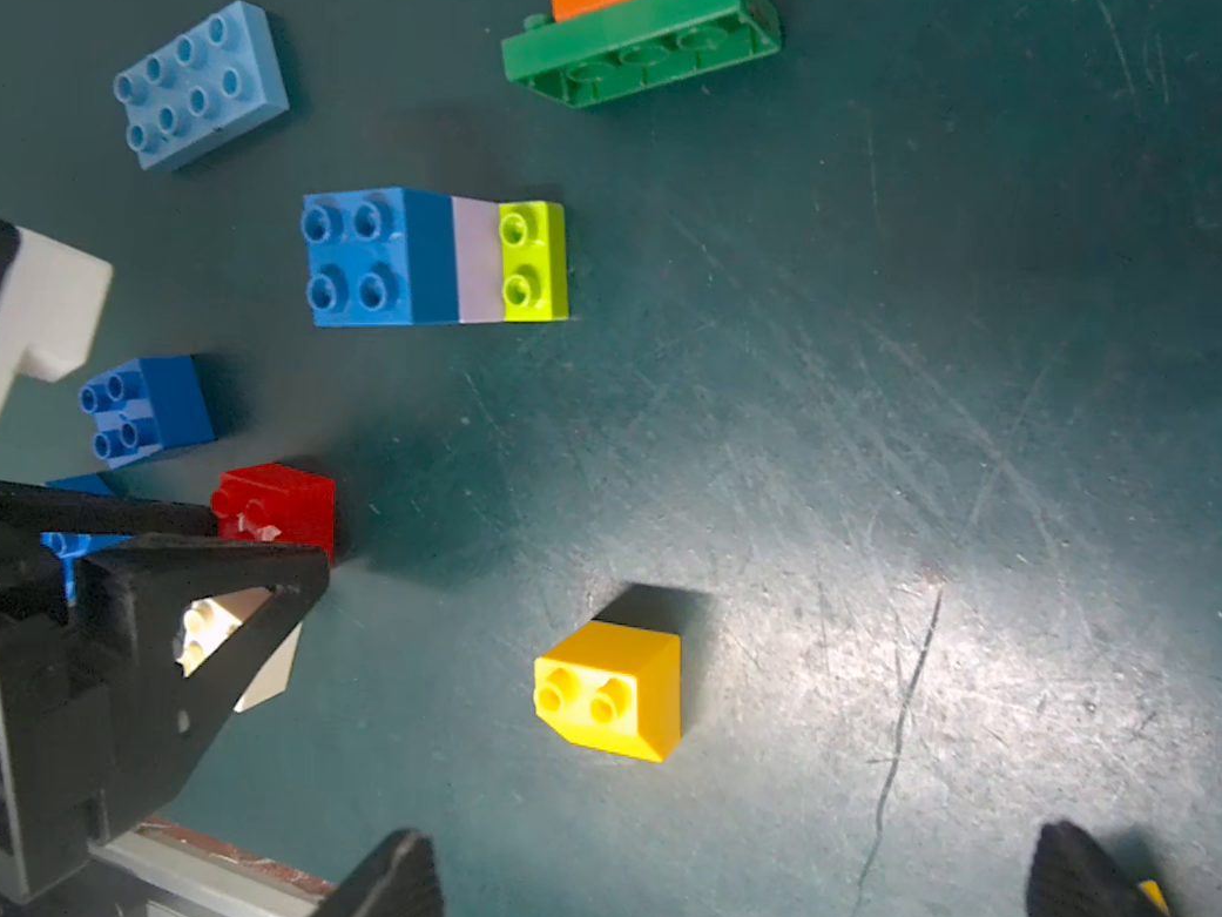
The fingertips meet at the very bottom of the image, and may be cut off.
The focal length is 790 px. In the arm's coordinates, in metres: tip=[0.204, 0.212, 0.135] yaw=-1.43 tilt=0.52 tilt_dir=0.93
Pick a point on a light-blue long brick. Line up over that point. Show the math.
Light-blue long brick: at (202, 83)
Going straight down, the gripper lands at: (894, 587)
Offset right in the picture ≈ -0.229 m
Offset up in the picture ≈ 0.139 m
Picture right, in the arm's axes = (cos(yaw), sin(yaw)) = (cos(-1.43), sin(-1.43)) = (0.140, -0.990)
Picture up, in the arm's axes = (-sin(yaw), cos(yaw)) = (0.990, 0.140)
Move = offset right * picture right + offset up * picture up = -0.229 * (0.140, -0.990) + 0.139 * (0.990, 0.140) = (0.106, 0.246) m
Goal = tip + move = (0.204, 0.212) + (0.106, 0.246) = (0.310, 0.458) m
Distance to move = sqrt(0.106^2 + 0.246^2) = 0.268 m
Lined up to begin with (within 0.02 m)? 0.268 >= 0.02, so no
